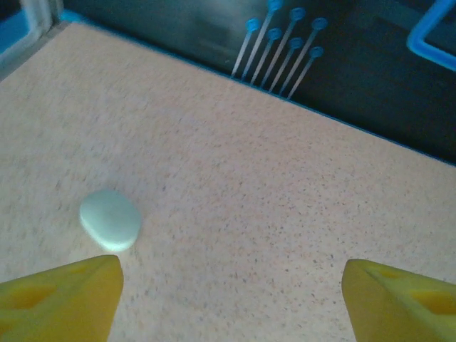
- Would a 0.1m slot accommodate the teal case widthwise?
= Yep.
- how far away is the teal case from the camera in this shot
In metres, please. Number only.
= 0.243
